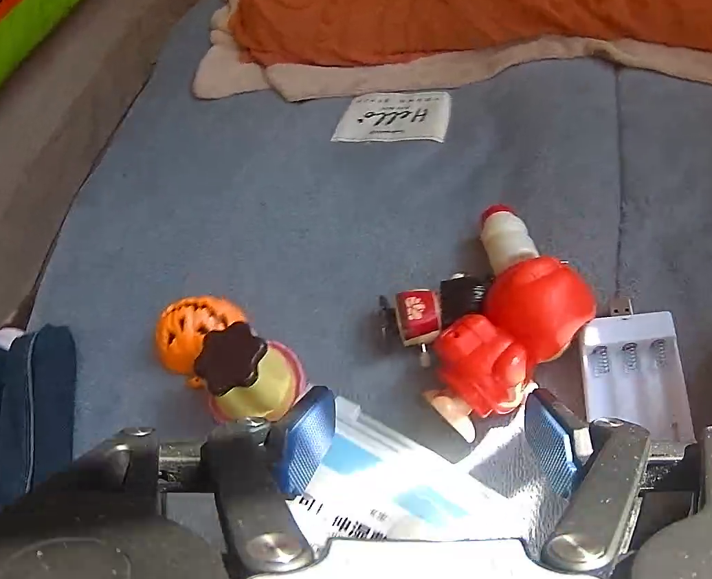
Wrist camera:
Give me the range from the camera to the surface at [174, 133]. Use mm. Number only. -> 463
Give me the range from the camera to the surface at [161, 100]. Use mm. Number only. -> 508
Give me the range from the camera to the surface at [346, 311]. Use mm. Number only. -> 301
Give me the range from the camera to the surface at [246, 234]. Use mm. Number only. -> 358
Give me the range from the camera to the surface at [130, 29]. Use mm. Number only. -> 864
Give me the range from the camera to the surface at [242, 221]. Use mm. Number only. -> 367
